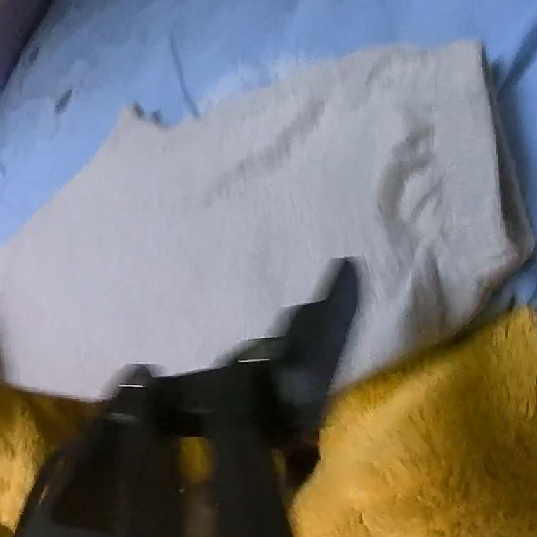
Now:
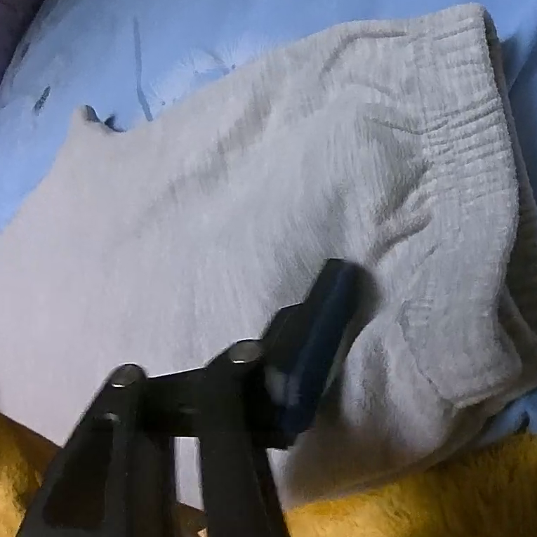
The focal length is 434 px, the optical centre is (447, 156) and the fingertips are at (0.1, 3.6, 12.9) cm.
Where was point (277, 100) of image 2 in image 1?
[330, 99]
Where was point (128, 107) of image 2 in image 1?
[173, 106]
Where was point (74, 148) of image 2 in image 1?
[120, 140]
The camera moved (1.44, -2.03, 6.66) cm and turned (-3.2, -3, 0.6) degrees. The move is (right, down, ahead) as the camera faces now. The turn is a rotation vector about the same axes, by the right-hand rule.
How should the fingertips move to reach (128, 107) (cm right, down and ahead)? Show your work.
In image 1: (173, 106)
Lens distortion: too large to triangulate
Depth by eye ≈ 24.4 cm
Right of the camera ≈ -22.5 cm
Down from the camera ≈ -3.5 cm
From the fingertips = (right, down, depth) − fingertips = (-22.5, -3.5, 24.4) − (0.1, 3.6, 12.9) = (-22.6, -7.1, 11.5) cm
If I closed now, would that point be between the fingertips? no
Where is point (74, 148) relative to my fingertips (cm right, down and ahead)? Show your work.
In image 1: (120, 140)
Lens distortion: too large to triangulate
Depth by eye ≈ 20.6 cm
Right of the camera ≈ -24.5 cm
Down from the camera ≈ -0.5 cm
From the fingertips = (right, down, depth) − fingertips = (-24.5, -0.5, 20.6) − (0.1, 3.6, 12.9) = (-24.6, -4.1, 7.7) cm
If I closed now, would that point be between the fingertips? no
